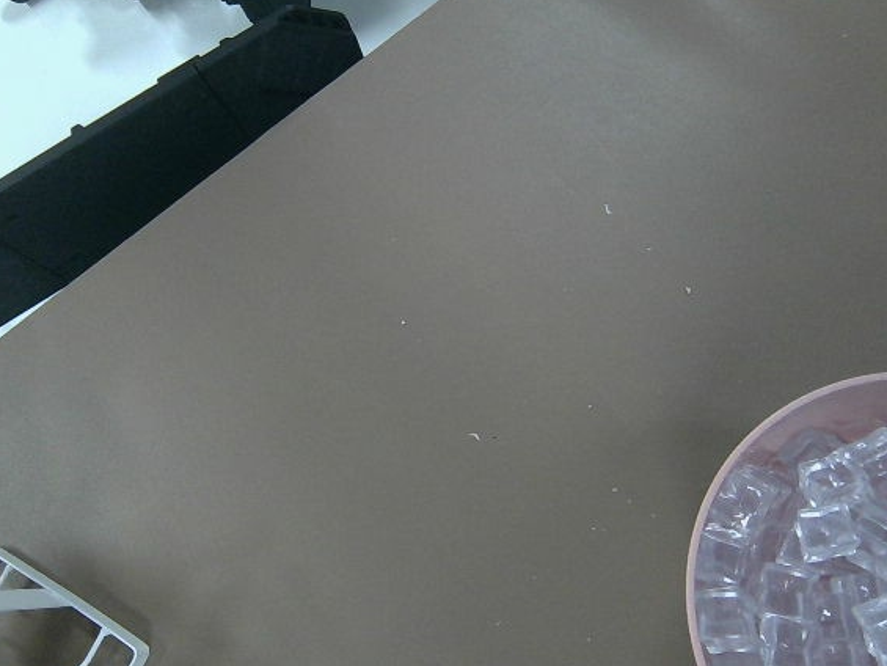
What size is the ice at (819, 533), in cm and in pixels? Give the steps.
True size ≈ 2.6 cm
Edge pixels: (797, 538), (853, 526)
Size in the image = √((853 - 797)² + (538 - 526)²) = 57 px
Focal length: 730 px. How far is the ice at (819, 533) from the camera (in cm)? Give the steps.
Depth = focal length · true size / size in the image = 730 · 2.6 / 57 = 33.3 cm
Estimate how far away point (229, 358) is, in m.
0.476
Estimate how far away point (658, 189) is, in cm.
46.1
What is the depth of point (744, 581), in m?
0.334
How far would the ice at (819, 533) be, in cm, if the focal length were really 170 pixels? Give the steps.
Depth = focal length · true size / size in the image = 170 · 2.6 / 57 = 7.8 cm
